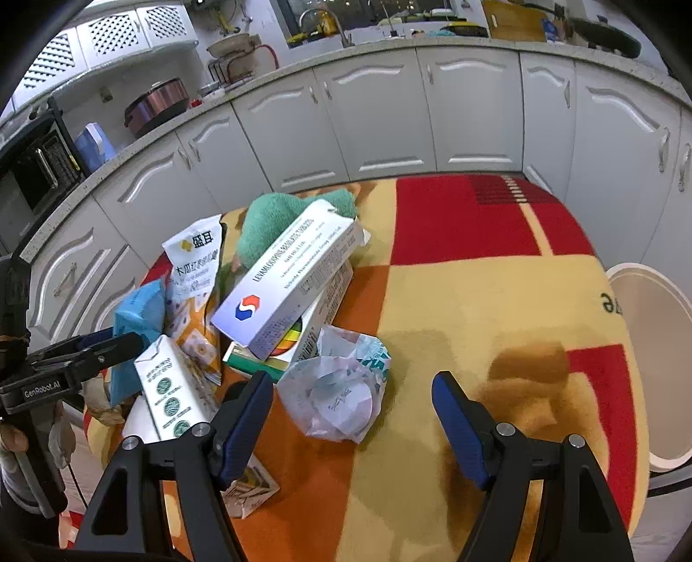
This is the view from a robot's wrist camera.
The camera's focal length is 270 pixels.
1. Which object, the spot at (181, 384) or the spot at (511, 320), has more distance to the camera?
The spot at (511, 320).
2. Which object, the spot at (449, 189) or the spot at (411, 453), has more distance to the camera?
The spot at (449, 189).
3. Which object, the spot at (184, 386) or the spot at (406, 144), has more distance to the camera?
The spot at (406, 144).
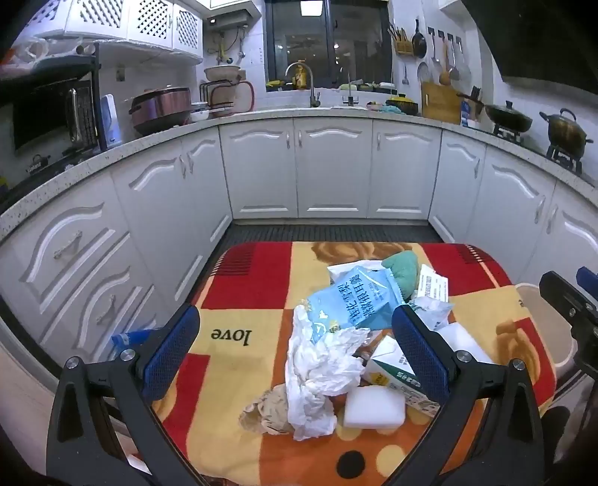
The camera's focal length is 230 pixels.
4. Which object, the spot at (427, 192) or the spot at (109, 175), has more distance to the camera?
The spot at (427, 192).
